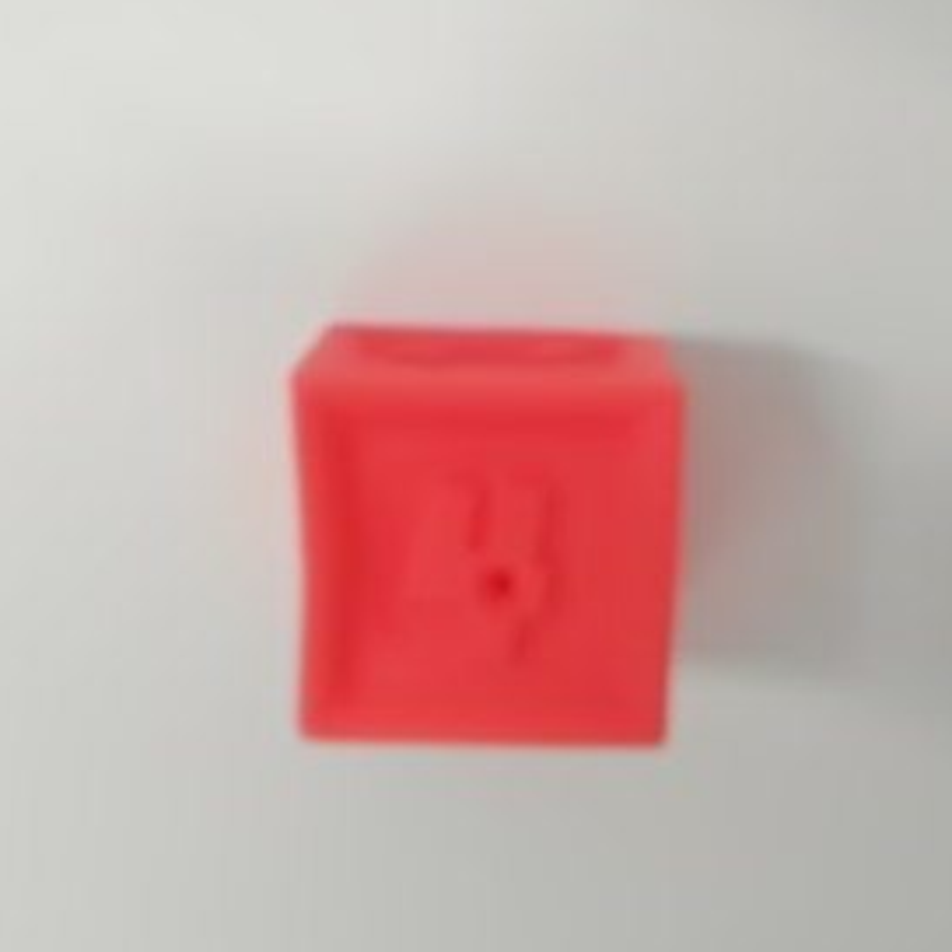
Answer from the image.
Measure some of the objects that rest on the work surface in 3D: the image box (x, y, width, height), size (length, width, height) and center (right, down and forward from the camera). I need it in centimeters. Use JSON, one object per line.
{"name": "red cube", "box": [294, 326, 392, 420], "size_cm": [5.4, 5.3, 4.9], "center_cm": [0.2, 0.7, 27.2]}

